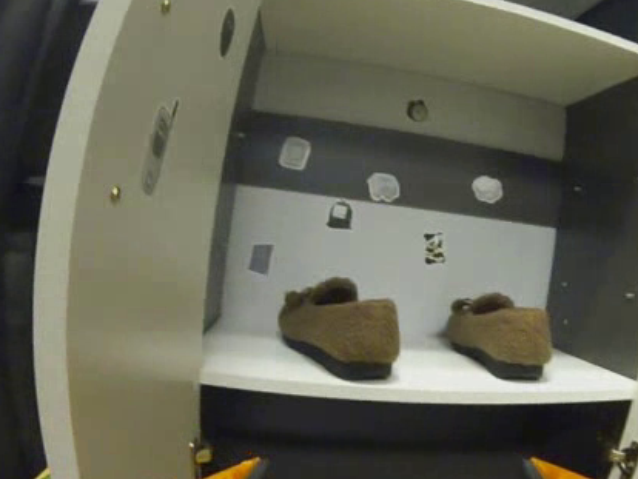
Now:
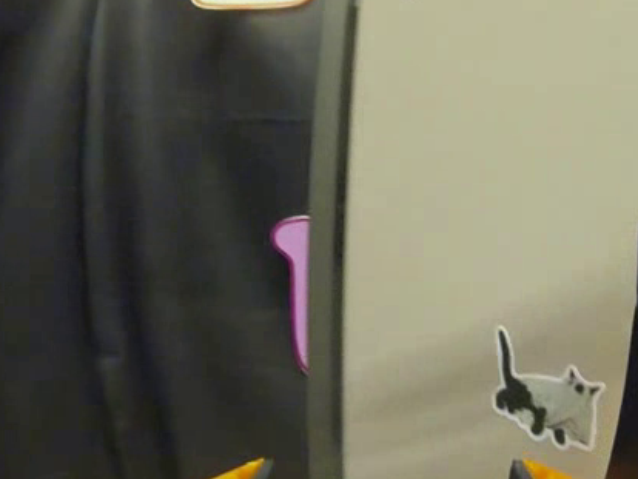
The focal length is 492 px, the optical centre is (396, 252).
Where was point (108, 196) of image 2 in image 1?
[40, 120]
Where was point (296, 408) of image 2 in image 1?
hidden
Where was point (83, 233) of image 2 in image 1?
[15, 147]
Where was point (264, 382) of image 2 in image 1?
hidden
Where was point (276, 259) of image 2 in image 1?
hidden
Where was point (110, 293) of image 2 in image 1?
[25, 201]
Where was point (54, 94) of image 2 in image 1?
[17, 30]
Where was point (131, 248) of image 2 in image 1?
hidden
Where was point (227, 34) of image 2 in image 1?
hidden
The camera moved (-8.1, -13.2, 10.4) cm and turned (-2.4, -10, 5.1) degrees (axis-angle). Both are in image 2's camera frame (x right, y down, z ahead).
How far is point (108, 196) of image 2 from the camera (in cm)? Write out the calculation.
In image 1: (40, 120)
Lens distortion: too large to triangulate
Depth by eye ≈ 58.5 cm
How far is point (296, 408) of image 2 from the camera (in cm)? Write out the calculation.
In image 1: hidden, so can't triangulate
Depth by eye ≈ 68.4 cm
